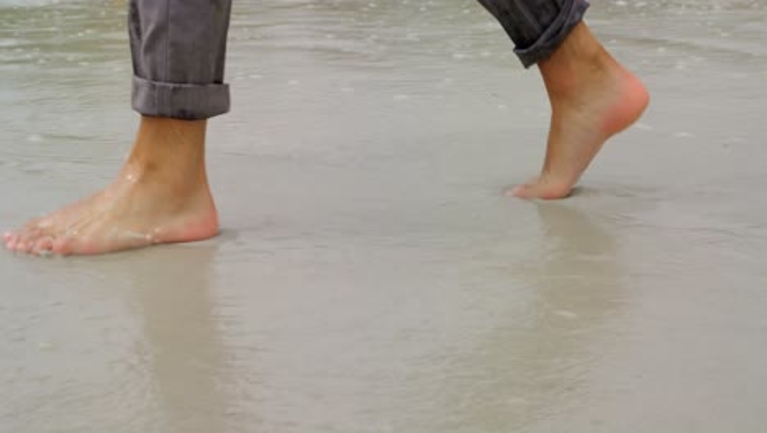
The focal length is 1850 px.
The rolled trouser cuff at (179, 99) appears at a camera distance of 221 cm.
